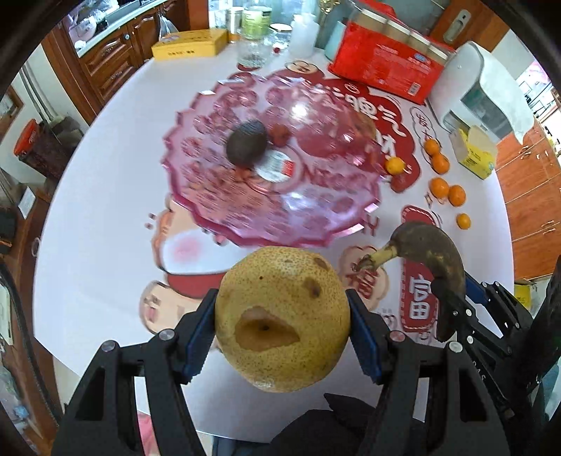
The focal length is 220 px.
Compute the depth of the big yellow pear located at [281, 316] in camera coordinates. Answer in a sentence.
From where the picture was taken, the big yellow pear located at [281, 316] is about 0.079 m away.
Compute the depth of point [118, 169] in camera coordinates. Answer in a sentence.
From where the picture was taken, point [118, 169] is about 0.268 m away.
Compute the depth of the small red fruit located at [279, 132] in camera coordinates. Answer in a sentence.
From where the picture was taken, the small red fruit located at [279, 132] is about 0.283 m away.
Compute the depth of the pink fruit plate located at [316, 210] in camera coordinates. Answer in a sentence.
From where the picture was taken, the pink fruit plate located at [316, 210] is about 0.259 m away.
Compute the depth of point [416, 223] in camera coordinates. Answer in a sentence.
From where the picture was taken, point [416, 223] is about 0.146 m away.
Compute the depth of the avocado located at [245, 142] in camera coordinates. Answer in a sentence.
From where the picture was taken, the avocado located at [245, 142] is about 0.245 m away.
